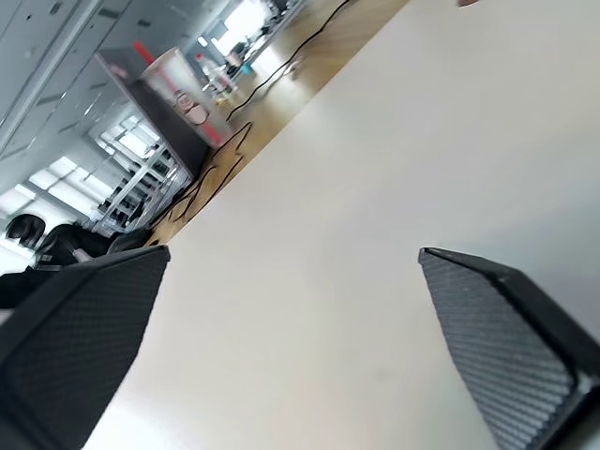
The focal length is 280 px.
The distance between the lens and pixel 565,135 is 0.10 m.
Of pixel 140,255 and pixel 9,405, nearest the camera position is pixel 9,405.
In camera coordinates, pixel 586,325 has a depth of 0.07 m.
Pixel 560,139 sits 0.10 m from the camera.
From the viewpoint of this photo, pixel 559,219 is 0.09 m away.
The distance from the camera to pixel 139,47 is 0.50 m.
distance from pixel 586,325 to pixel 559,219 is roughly 0.03 m
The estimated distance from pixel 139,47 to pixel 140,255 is 0.59 m.
